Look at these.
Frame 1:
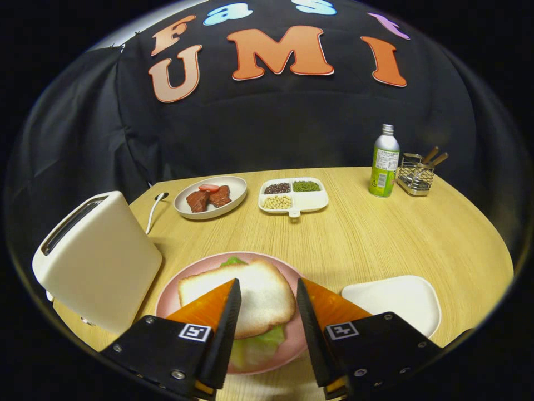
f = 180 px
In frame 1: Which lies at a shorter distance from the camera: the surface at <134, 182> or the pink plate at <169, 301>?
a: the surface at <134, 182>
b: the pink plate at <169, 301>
b
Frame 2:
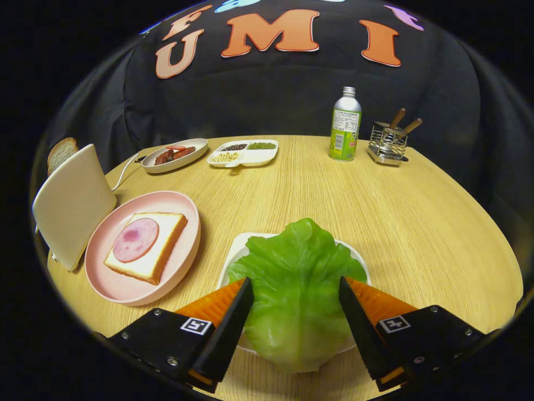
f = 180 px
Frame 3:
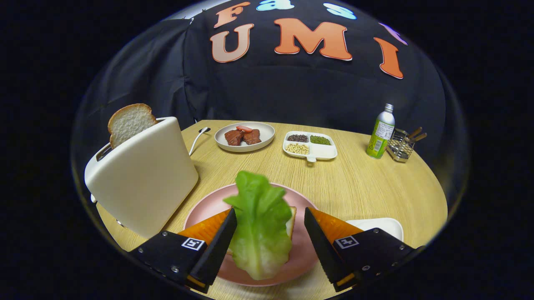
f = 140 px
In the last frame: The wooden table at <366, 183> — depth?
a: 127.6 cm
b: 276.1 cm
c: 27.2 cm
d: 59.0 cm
c
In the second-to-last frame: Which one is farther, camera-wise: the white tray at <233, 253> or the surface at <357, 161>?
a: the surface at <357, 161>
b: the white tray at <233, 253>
a
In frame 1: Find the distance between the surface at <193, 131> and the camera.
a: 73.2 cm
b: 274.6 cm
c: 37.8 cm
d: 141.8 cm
a
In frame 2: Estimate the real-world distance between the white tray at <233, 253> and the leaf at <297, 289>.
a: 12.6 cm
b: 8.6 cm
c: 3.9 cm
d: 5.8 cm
b
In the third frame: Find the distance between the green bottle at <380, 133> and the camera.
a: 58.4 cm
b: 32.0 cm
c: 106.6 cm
b
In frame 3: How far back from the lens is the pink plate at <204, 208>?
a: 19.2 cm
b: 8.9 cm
a
